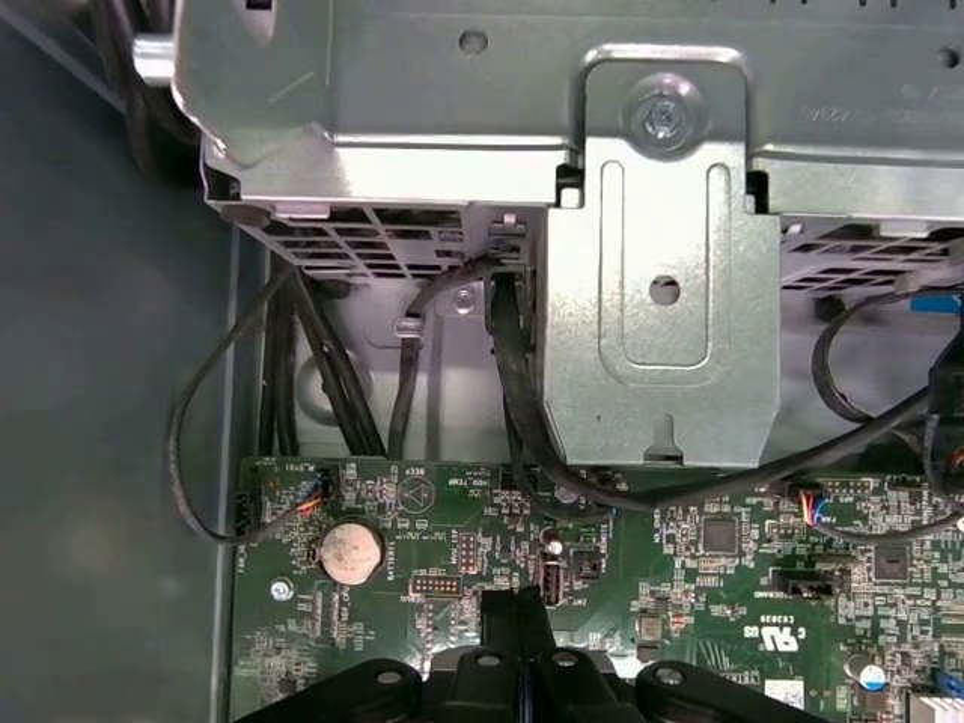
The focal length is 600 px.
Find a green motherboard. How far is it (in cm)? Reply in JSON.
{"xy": [663, 595], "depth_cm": 19.9}
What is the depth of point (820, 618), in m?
0.20
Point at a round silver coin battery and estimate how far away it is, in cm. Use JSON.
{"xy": [350, 553], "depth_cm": 19.4}
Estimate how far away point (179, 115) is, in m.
0.12
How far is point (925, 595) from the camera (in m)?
0.20
